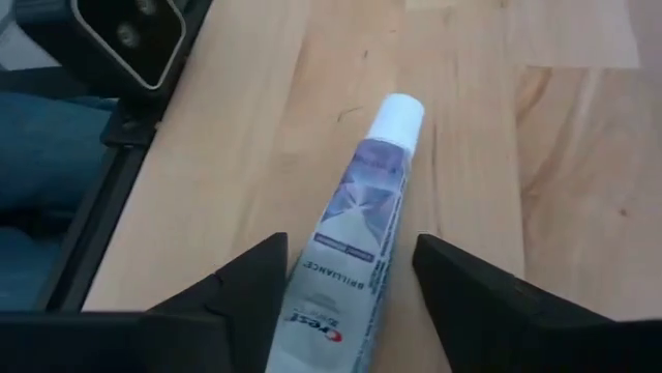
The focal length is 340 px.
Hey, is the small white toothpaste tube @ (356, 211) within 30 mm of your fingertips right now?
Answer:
yes
